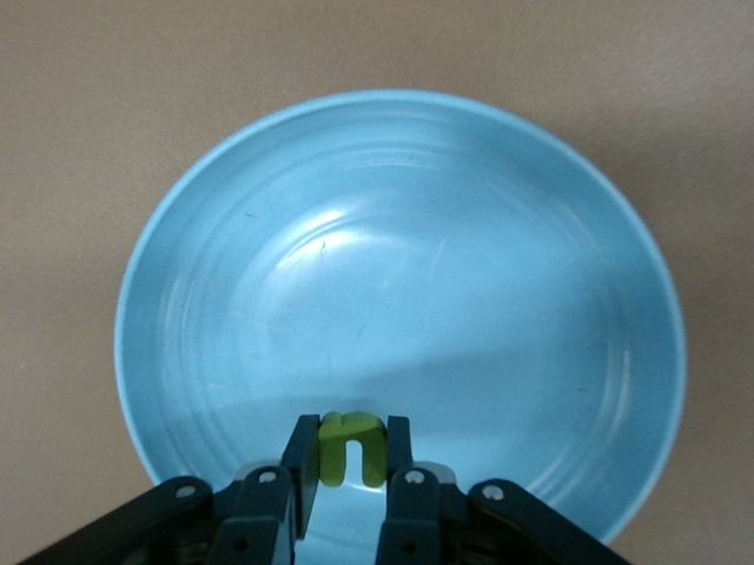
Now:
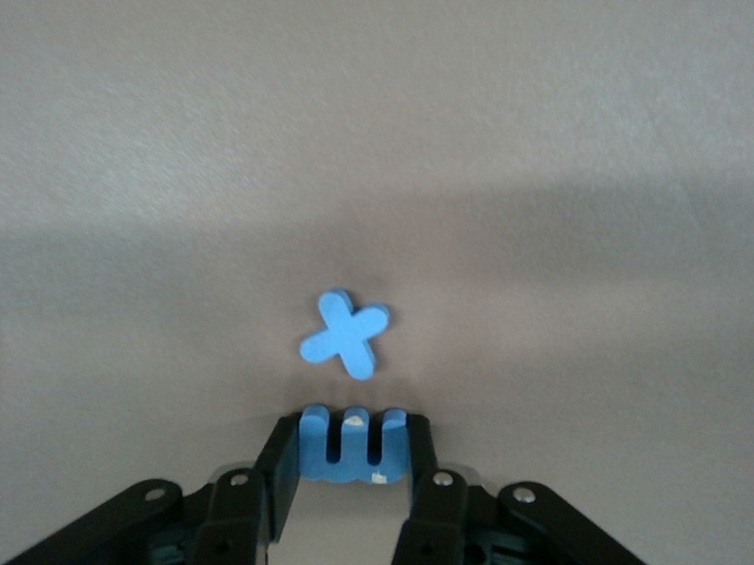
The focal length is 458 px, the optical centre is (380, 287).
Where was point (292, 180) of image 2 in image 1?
out of view
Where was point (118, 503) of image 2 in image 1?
on the gripper
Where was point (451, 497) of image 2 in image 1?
on the gripper
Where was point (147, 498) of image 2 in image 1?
on the gripper
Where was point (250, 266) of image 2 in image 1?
out of view
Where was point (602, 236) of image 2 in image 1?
out of view
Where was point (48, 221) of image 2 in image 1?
out of view
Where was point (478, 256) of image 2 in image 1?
out of view
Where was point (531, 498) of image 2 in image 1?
on the gripper
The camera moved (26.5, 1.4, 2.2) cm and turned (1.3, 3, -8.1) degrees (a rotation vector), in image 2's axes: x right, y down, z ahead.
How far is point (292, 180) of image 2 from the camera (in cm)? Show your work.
Match in image 1: out of view, so can't triangulate
Depth ≈ 14.1 cm
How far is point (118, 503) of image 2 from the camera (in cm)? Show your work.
Match in image 1: it moves with the camera, so can't triangulate
Depth ≈ 10.5 cm
